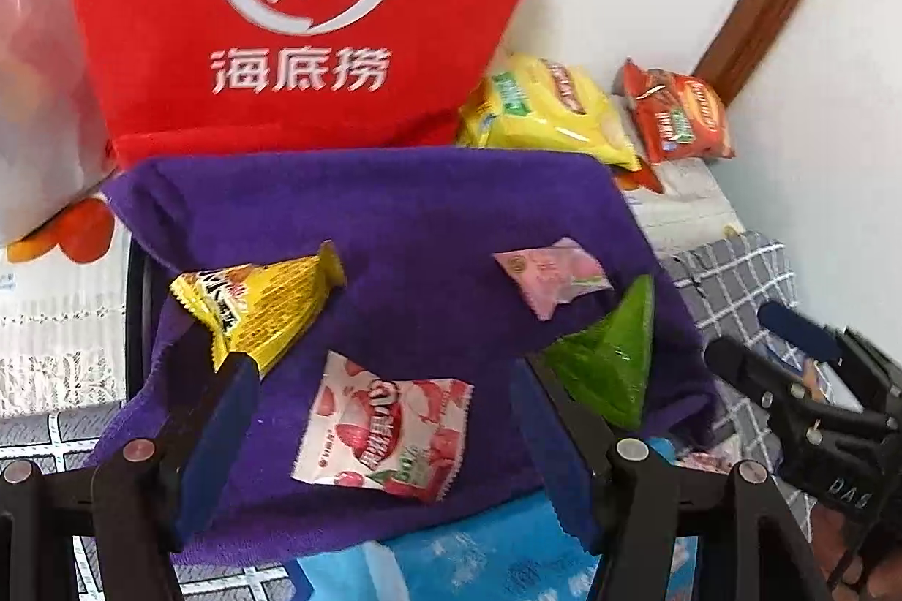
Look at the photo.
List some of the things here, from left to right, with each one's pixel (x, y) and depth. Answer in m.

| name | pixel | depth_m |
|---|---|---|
| yellow snack bag | [258, 312] | 0.191 |
| pink snack packet | [363, 430] | 0.195 |
| purple towel | [415, 232] | 0.287 |
| yellow snack bag | [535, 102] | 0.332 |
| pink snack packet | [561, 273] | 0.271 |
| green triangular snack packet | [604, 366] | 0.217 |
| red snack bag | [676, 116] | 0.409 |

